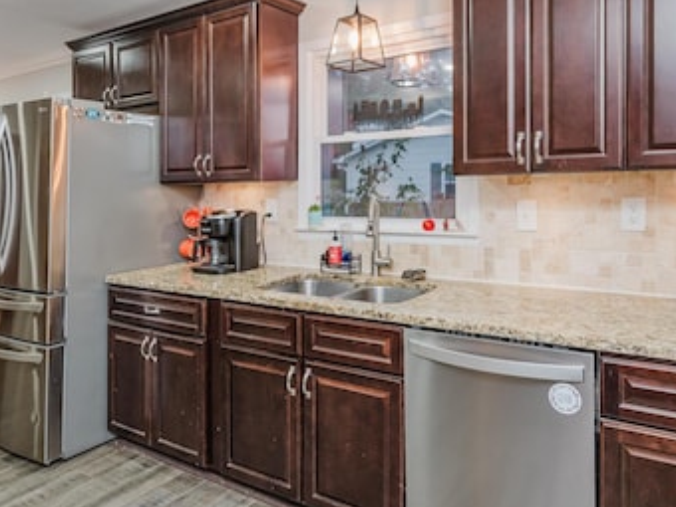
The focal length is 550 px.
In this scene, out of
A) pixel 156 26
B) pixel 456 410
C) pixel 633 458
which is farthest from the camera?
pixel 156 26

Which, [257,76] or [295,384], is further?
[257,76]

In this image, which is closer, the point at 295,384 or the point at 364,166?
the point at 295,384

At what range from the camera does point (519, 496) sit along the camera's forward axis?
1.74 meters

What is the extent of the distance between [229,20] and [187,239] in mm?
1295

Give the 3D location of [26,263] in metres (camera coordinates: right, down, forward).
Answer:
(-1.53, 0.04, 2.94)

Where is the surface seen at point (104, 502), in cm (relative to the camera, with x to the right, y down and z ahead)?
(-100, 107, 261)

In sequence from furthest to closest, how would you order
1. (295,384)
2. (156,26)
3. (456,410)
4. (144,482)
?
1. (156,26)
2. (144,482)
3. (295,384)
4. (456,410)

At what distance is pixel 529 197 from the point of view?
2.36 m

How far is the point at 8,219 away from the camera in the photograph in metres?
3.02

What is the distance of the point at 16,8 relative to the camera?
355 cm

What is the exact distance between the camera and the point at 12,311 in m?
3.02

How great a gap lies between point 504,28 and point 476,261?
1.05m

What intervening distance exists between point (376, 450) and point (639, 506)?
2.91 feet

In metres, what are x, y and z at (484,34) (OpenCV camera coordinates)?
(0.57, -0.85, 2.03)

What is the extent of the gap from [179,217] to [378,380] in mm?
1884

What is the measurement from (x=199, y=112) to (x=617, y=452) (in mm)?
2606

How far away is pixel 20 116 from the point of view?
2.92m

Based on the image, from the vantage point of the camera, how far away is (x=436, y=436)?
6.24 feet

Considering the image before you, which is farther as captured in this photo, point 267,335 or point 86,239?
point 86,239

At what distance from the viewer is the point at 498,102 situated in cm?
202

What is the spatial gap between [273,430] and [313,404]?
271mm

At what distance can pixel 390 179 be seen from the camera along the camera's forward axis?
9.45 ft
